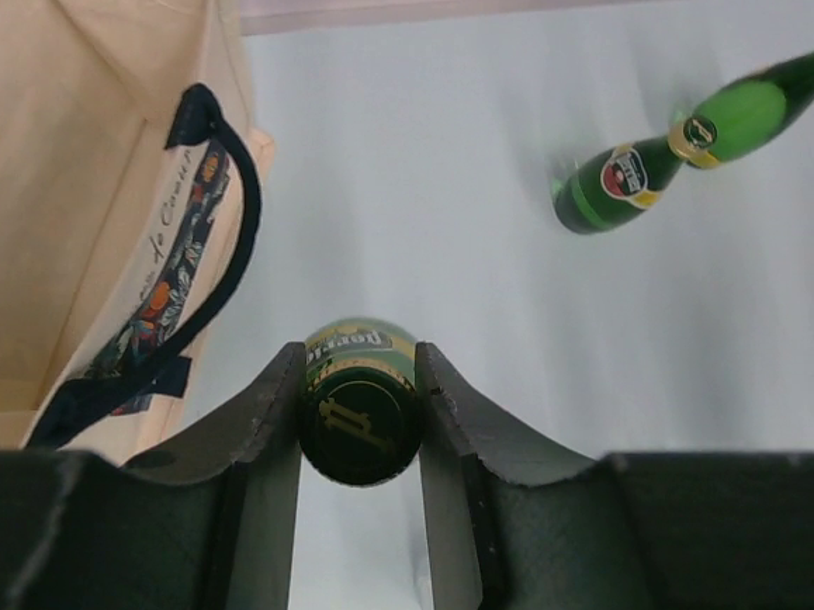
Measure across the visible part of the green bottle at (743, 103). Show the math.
True size ≈ 6.3 cm
Edges: (733, 82), (764, 143)
Size in the image = sqrt((764 - 733)^2 + (143 - 82)^2) = 68 px
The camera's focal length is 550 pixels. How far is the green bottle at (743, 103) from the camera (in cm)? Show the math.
Depth = focal length * true size / size in the image = 550 * 6.3 / 68 = 51.0 cm
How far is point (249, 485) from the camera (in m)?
0.075
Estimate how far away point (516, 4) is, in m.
0.594
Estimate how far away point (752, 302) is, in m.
0.555
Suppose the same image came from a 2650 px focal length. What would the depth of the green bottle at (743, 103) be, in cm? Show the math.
Depth = focal length * true size / size in the image = 2650 * 6.3 / 68 = 245.5 cm
